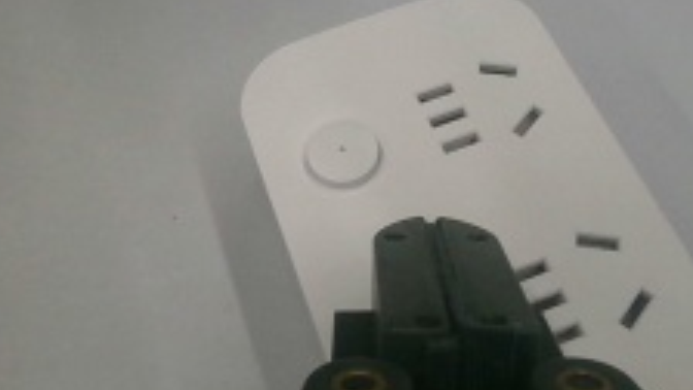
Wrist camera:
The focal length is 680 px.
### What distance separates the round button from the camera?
13.3 centimeters

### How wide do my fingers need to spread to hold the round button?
1.5 centimeters

